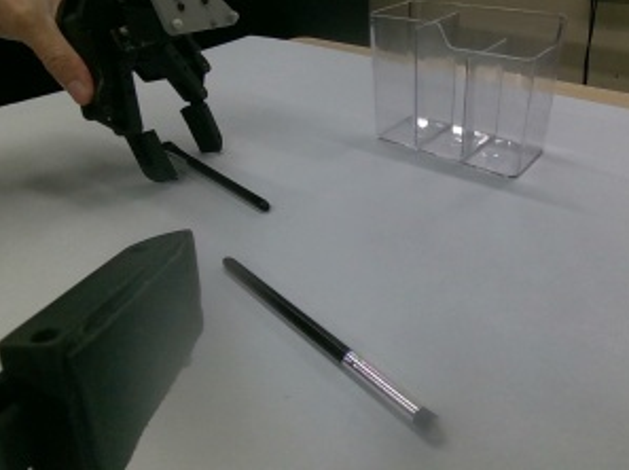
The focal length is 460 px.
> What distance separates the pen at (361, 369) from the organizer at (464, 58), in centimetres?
roughly 20.9 cm
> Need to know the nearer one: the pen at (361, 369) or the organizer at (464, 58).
the pen
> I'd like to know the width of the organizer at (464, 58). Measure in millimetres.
roughly 133 mm
